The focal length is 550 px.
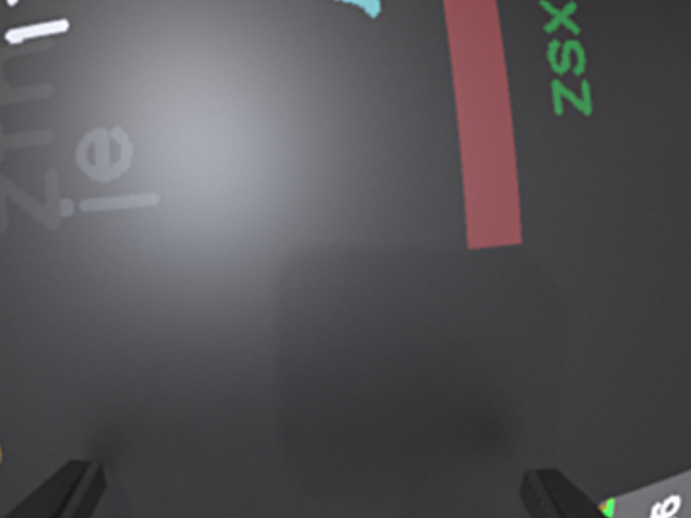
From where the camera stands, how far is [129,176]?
0.077m

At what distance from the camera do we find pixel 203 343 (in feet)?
0.265

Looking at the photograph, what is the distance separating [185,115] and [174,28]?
1.4 cm

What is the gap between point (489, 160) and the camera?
0.274ft

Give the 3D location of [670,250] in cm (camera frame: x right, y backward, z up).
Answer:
(6.1, -9.0, 0.1)

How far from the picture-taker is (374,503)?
87 mm

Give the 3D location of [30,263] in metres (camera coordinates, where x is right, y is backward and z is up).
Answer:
(-0.050, -0.076, -0.001)

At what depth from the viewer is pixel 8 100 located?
0.240ft

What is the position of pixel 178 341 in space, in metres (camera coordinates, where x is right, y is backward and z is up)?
(-0.026, -0.080, -0.013)

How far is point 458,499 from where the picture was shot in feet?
0.292

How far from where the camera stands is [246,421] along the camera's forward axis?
0.272ft

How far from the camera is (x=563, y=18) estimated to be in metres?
0.083

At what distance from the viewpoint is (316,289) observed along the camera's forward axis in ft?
0.269
